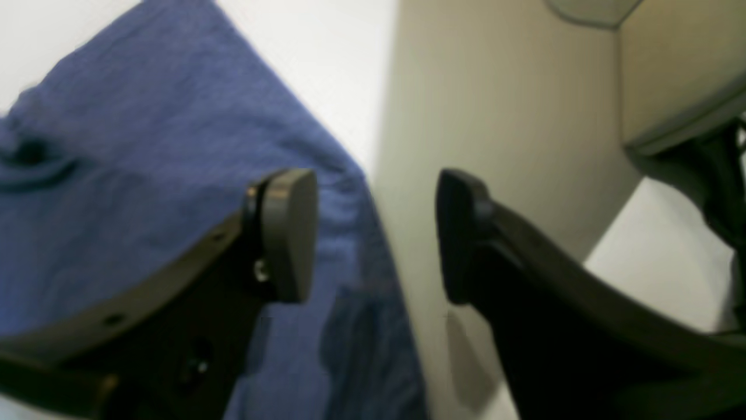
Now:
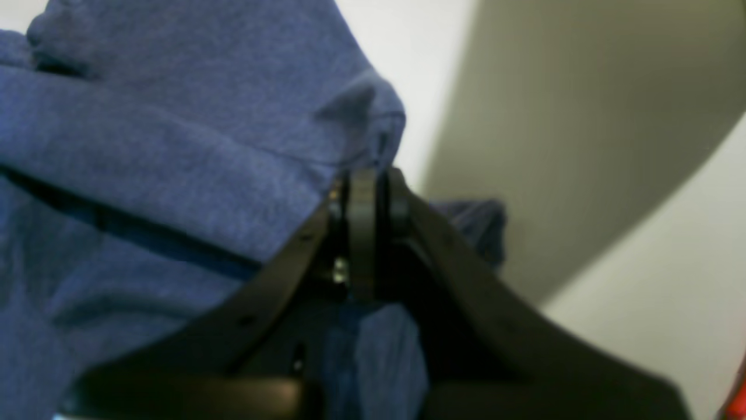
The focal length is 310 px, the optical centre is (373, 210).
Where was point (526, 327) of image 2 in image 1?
on the gripper
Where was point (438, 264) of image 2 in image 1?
on the gripper
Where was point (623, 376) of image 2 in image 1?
on the gripper
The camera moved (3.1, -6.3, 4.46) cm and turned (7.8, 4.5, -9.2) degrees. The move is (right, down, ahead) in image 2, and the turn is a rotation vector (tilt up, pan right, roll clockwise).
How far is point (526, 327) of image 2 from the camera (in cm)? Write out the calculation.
In image 1: it moves with the camera, so can't triangulate
Depth ≈ 5.7 cm
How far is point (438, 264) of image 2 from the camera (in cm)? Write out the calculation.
In image 1: it moves with the camera, so can't triangulate
Depth ≈ 7.2 cm
